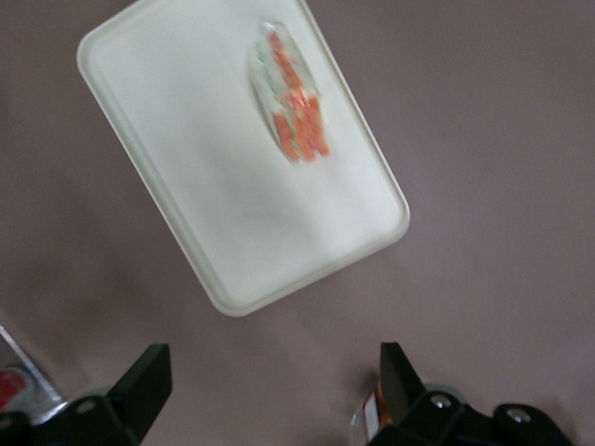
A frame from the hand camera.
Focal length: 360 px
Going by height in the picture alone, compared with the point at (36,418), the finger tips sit higher.
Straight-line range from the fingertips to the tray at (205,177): 32 cm.
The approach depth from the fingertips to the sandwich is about 28 cm.
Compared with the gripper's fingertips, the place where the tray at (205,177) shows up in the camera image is higher.
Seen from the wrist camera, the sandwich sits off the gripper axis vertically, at 16 cm up.
